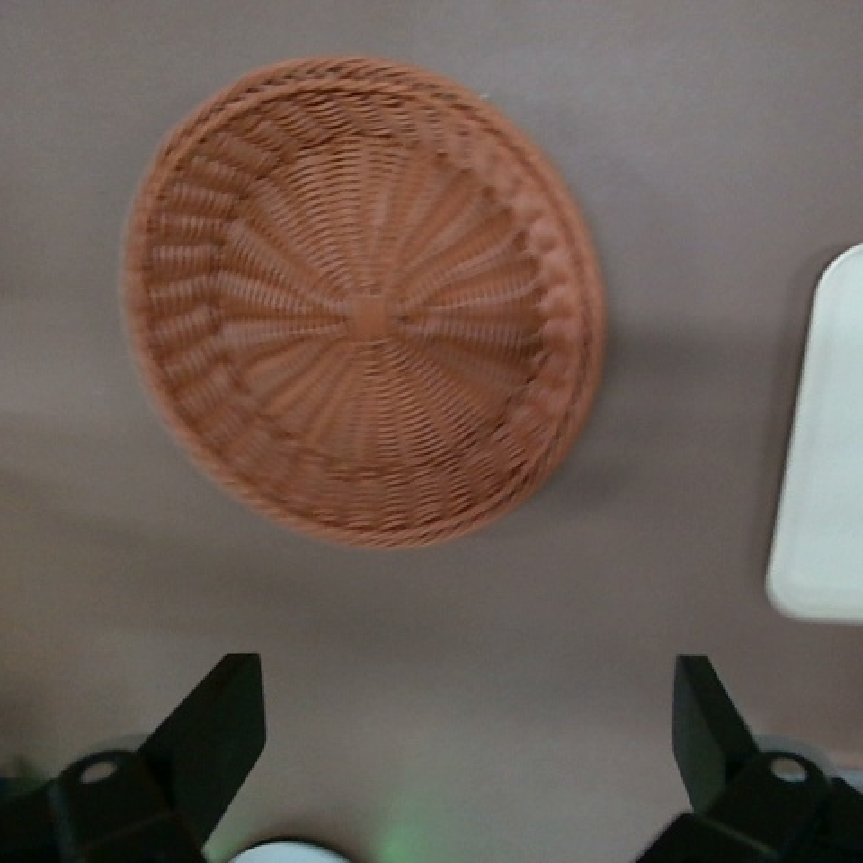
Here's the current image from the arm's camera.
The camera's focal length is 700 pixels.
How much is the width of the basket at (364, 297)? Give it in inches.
11.3 inches
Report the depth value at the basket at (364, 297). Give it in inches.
17.7 inches
